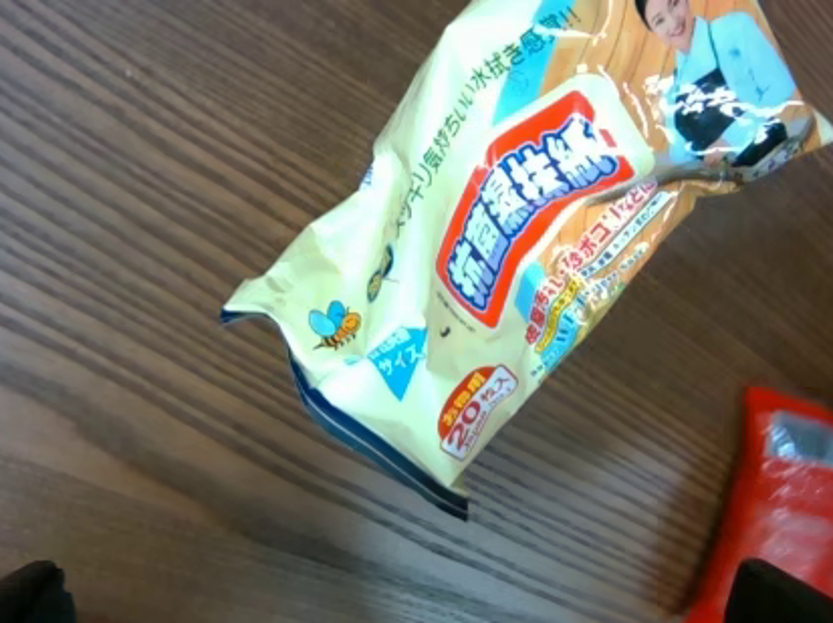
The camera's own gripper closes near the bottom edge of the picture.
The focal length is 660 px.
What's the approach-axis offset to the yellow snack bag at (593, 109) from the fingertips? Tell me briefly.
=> The yellow snack bag: 15.1 cm.
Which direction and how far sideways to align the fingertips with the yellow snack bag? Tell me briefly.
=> About 6.2 cm to the right.
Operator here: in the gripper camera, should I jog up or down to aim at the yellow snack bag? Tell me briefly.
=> Needs to go up.
